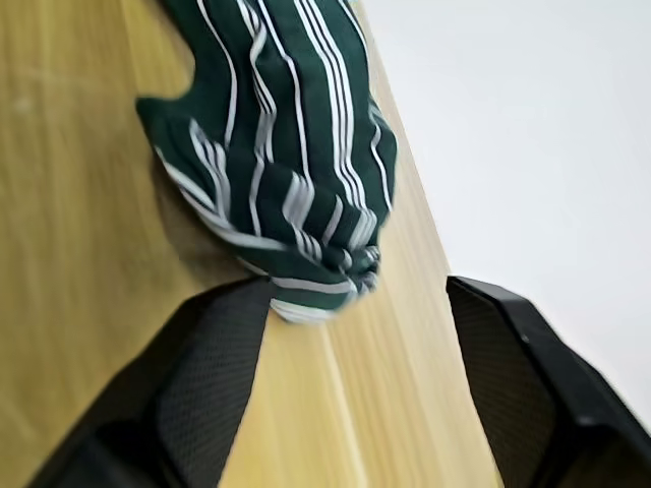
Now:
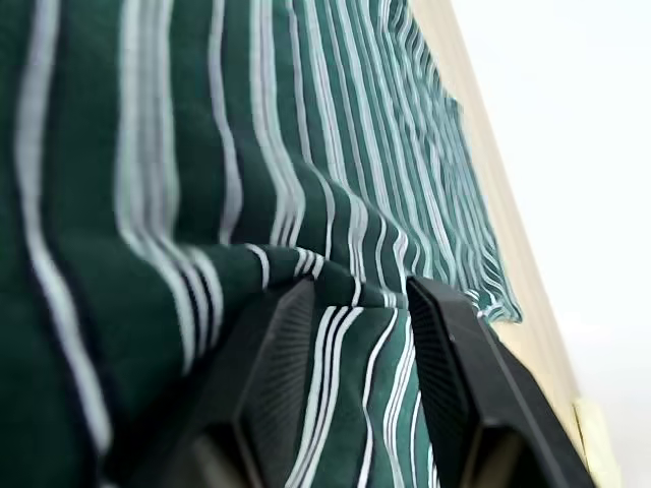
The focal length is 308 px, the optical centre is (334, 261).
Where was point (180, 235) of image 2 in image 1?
moved
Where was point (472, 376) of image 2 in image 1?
on the gripper
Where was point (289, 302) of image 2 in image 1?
on the gripper
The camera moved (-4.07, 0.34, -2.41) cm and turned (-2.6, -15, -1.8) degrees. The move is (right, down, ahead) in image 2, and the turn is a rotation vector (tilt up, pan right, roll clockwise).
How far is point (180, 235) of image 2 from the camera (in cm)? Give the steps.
Match in image 1: it moved, so can't triangulate
Depth by eye ~ 7.8 cm
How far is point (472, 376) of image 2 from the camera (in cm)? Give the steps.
Match in image 1: it moves with the camera, so can't triangulate
Depth by eye ~ 5.8 cm
